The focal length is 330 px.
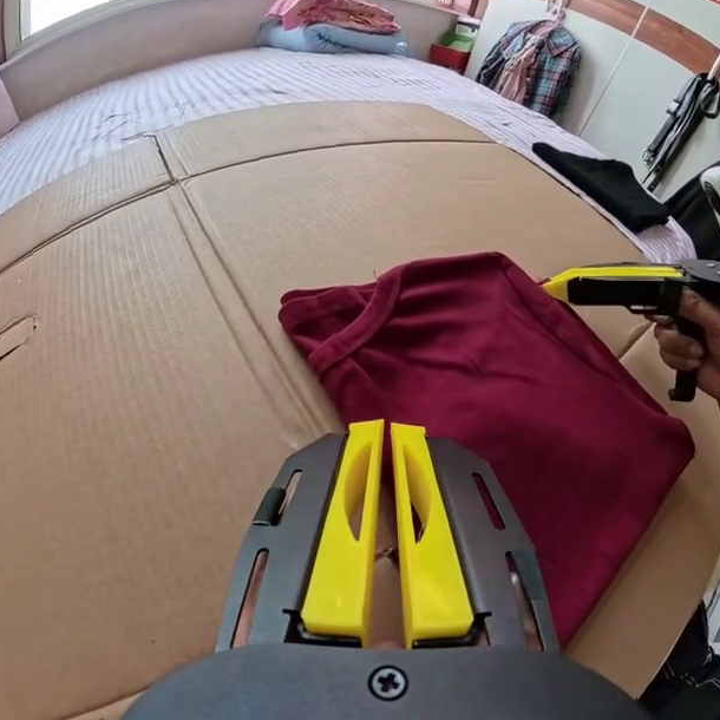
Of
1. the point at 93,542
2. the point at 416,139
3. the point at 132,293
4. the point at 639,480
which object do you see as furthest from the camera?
the point at 416,139

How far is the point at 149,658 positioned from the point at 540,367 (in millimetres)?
375

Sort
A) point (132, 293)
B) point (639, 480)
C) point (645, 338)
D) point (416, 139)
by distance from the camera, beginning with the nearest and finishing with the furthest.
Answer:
point (639, 480)
point (132, 293)
point (645, 338)
point (416, 139)

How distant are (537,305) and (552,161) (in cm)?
75.6

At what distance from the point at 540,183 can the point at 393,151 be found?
0.326 m

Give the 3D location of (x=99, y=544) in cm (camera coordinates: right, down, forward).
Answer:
(-18.8, 11.8, 16.9)

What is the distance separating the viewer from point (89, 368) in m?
0.249

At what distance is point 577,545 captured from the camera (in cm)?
18.8

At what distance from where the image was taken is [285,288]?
31.9 centimetres

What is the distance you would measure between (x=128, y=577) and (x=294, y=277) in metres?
0.292

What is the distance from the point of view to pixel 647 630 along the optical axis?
0.529ft

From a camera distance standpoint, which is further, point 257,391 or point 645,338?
point 645,338

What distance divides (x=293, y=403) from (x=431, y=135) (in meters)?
0.708

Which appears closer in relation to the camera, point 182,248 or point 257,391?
point 257,391

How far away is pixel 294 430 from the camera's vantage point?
237 millimetres

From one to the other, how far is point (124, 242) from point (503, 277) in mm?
440

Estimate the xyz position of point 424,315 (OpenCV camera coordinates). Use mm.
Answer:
(54, -39, 284)

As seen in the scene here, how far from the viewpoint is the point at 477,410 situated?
236mm

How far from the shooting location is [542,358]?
10.80 inches

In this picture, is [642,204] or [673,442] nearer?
[673,442]

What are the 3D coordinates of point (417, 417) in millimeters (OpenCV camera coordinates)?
(41, 40, 234)

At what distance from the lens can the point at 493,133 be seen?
0.801 metres

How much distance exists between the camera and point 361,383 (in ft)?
0.803
